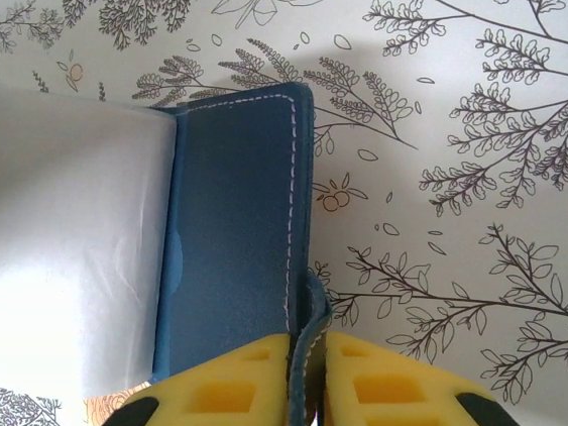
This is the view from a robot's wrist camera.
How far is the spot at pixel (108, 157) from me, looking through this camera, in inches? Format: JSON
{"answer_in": 4.7}
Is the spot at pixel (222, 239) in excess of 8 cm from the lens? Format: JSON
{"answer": true}
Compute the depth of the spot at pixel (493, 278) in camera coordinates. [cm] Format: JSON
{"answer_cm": 10.6}
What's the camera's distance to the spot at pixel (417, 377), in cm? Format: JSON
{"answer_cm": 6.9}
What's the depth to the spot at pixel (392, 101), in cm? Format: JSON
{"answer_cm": 11.6}
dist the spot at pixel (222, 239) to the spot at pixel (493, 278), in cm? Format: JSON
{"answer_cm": 7.7}
